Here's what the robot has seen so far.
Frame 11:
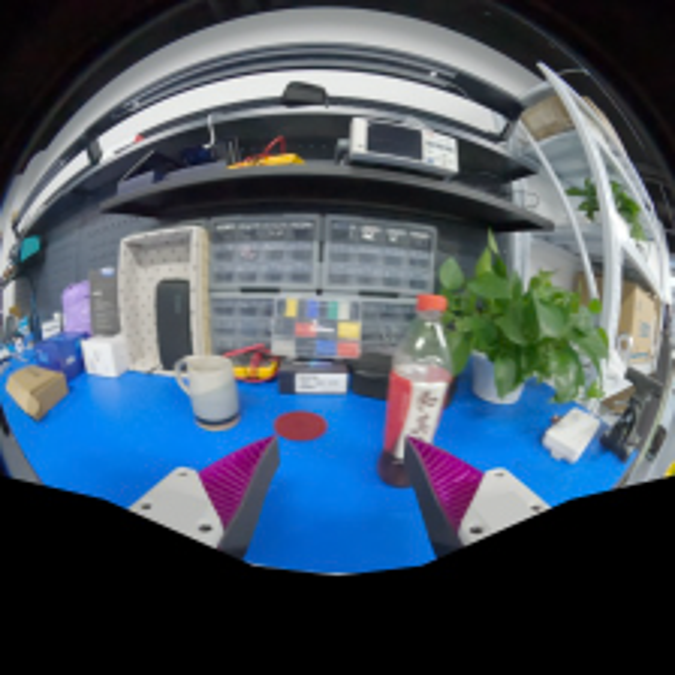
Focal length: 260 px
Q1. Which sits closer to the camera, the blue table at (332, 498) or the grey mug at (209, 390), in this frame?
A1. blue table

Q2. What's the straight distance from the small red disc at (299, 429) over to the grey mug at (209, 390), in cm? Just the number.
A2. 15.4

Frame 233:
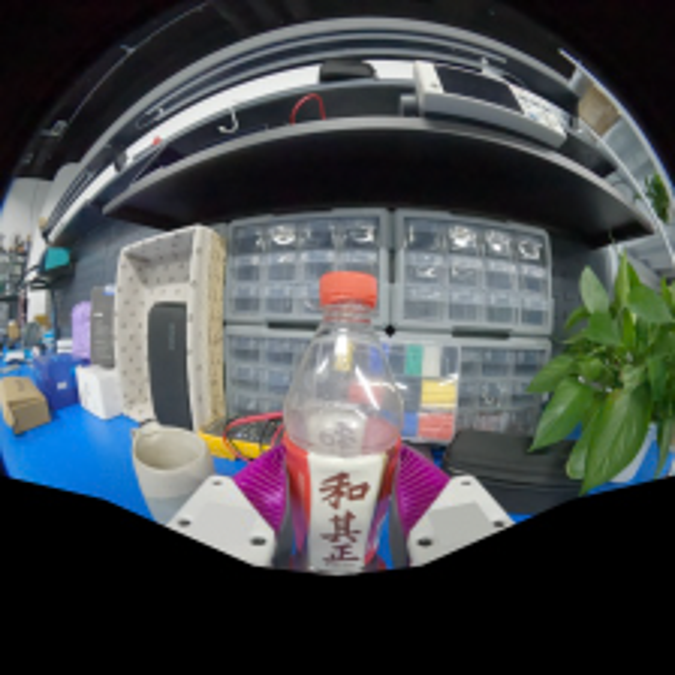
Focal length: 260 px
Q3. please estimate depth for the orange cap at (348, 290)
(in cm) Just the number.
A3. 11.3

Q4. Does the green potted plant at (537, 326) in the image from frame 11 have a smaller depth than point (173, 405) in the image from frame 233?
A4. Yes

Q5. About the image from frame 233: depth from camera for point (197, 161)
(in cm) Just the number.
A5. 26.8

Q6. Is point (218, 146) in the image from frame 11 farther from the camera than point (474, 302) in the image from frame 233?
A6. Yes

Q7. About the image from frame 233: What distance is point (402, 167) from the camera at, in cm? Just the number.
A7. 31.6

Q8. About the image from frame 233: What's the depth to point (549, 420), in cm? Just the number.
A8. 18.9

